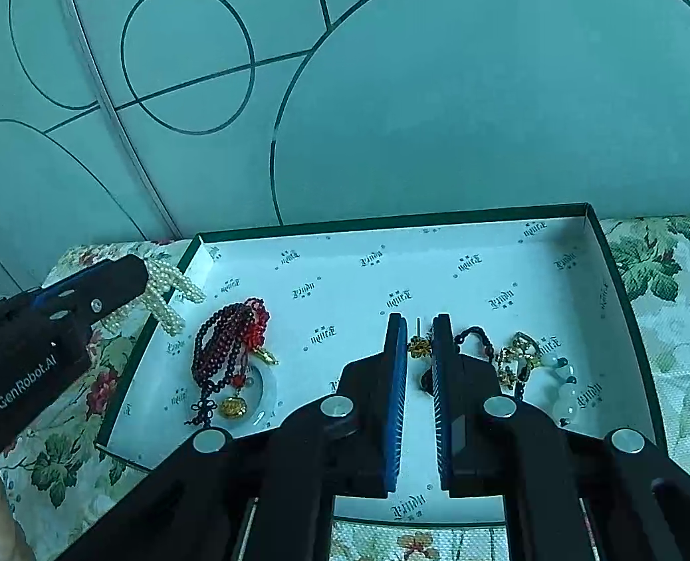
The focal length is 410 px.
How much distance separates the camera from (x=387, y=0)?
0.237 metres

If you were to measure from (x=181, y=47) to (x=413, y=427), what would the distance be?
13.52 inches

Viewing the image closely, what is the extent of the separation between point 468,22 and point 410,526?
0.314 meters

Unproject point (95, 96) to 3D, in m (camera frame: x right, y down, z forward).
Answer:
(-0.281, -0.180, 0.351)

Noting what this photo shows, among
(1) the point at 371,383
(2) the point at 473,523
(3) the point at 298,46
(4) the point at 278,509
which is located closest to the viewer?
(4) the point at 278,509

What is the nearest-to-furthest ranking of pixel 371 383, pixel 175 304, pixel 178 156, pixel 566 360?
pixel 371 383
pixel 566 360
pixel 175 304
pixel 178 156

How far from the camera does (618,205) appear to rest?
311 mm

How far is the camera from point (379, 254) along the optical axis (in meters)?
0.322

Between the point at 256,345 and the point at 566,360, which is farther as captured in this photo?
the point at 256,345

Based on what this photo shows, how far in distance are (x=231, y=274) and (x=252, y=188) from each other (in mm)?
94

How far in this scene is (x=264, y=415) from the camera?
25.1 cm

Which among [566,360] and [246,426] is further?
[246,426]

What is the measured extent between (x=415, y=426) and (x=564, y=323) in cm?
11.5

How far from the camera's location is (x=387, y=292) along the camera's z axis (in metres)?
0.296

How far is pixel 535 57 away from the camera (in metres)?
0.240

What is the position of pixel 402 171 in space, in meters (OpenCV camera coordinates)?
(0.049, -0.094, 0.342)

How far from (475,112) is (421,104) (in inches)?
1.71

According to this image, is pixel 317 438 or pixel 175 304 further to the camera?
pixel 175 304

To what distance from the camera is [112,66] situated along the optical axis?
31.9 centimetres

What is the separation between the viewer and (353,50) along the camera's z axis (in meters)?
0.272

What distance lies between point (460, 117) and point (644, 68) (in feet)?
0.511

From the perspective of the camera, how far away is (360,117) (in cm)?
31.4

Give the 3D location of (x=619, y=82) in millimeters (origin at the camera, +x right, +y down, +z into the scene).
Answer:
(204, -148, 231)
